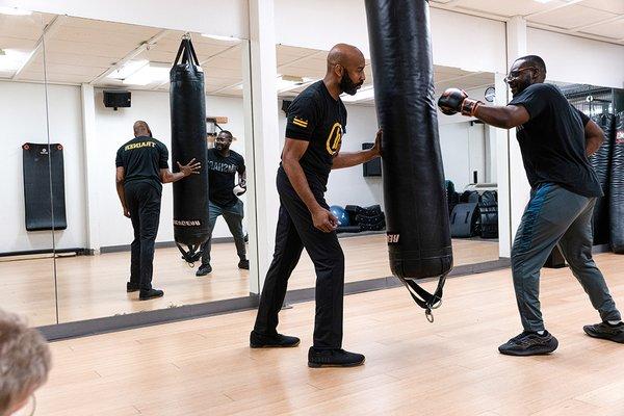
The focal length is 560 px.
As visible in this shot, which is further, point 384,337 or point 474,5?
point 474,5

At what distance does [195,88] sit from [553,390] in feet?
9.34

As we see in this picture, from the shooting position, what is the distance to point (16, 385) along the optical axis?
0.76m

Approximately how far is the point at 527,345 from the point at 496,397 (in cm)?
66

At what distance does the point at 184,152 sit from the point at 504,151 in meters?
3.82

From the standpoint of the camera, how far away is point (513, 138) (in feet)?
20.0

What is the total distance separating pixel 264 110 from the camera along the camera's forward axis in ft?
13.9

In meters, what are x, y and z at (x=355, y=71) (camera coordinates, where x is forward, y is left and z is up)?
(2.66, -0.21, 0.66)

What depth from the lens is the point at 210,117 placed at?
5.32 m

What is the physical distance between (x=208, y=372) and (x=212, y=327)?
1.02 m

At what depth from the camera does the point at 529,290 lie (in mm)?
2834

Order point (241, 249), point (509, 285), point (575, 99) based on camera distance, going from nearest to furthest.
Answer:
point (509, 285)
point (241, 249)
point (575, 99)

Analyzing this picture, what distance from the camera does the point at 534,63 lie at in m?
2.93

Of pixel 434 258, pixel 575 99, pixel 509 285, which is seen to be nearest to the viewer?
pixel 434 258

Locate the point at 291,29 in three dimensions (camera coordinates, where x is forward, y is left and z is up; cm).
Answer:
(462, 17, 148)

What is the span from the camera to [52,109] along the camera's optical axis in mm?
4352

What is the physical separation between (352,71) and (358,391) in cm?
147

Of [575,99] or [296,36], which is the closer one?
[296,36]

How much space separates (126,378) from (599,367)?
7.40 ft

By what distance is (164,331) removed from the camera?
369cm

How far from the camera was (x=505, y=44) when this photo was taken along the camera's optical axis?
6180mm

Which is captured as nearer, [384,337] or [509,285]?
[384,337]

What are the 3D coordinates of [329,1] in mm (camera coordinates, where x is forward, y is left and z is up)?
(4840, -149, 1798)
